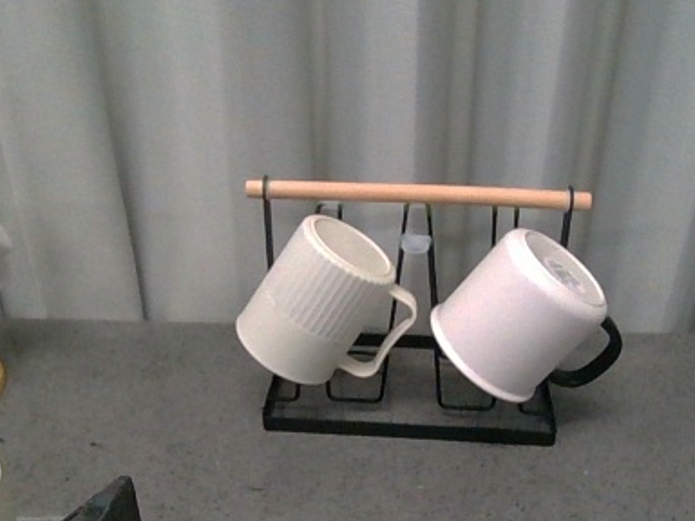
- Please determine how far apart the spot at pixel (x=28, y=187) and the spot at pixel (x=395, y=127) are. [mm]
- 328 millimetres
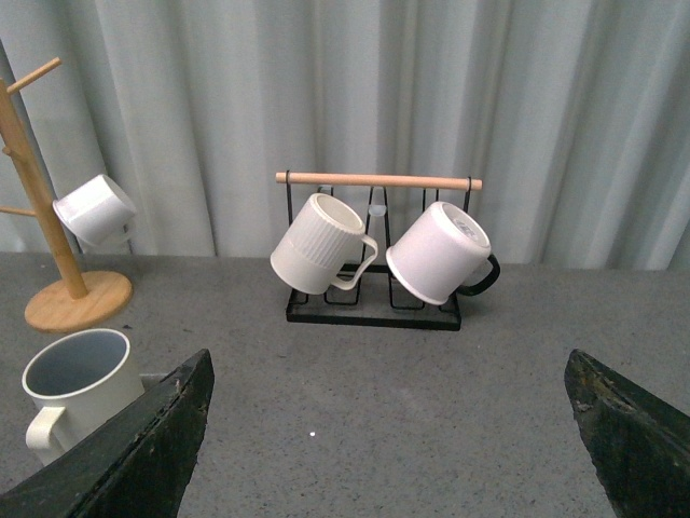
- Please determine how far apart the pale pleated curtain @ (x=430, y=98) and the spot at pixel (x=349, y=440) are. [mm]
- 467 millimetres
